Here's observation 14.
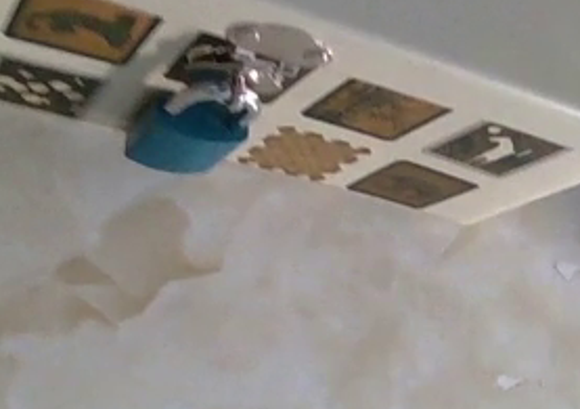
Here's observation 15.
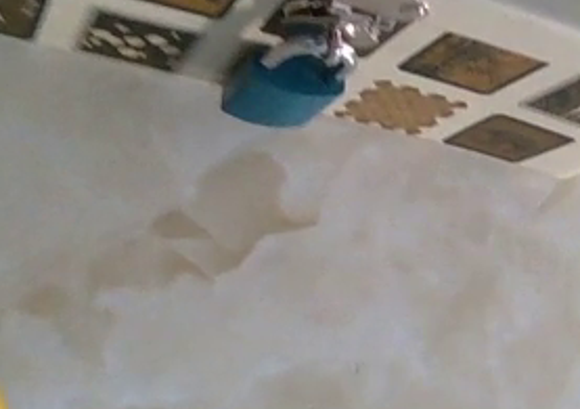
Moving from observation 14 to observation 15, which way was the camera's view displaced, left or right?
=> Left
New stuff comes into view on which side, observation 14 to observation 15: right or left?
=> Left
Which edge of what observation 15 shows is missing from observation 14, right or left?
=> Left
